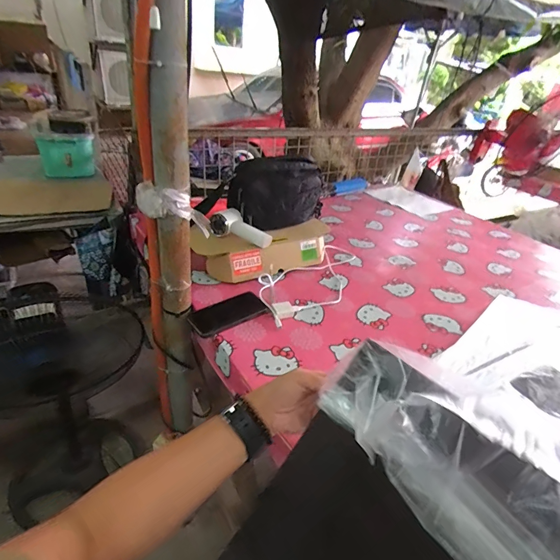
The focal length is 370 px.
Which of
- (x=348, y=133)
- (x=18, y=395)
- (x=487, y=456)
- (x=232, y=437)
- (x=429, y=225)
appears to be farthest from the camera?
(x=348, y=133)

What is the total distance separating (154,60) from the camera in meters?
0.523

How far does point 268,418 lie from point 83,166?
1768 millimetres

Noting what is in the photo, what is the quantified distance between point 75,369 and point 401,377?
0.760 m

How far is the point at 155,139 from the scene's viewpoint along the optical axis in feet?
1.889

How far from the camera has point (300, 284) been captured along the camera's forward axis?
906 millimetres

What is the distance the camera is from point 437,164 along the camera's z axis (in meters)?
1.820

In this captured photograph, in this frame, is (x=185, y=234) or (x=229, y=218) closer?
(x=185, y=234)

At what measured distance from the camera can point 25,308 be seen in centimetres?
83.1

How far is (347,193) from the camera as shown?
1.523 metres

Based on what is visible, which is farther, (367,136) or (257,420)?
(367,136)

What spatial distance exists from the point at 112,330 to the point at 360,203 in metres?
1.005

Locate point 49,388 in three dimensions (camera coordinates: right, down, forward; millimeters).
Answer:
(-524, 246, 843)

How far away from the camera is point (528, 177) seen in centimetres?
201.8

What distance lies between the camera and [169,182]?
2.013 ft

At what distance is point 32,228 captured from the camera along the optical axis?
1338 millimetres

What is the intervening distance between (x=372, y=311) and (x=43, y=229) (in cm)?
122.4

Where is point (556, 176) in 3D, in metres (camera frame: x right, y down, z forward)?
(1.529, -0.571, 2.054)

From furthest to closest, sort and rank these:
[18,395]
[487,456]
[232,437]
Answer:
[18,395]
[232,437]
[487,456]

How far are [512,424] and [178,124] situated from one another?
572mm

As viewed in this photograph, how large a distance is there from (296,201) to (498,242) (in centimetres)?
77.0

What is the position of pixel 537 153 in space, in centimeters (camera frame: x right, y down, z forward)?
(126.4, -61.9, 182.2)

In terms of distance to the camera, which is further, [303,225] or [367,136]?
[367,136]
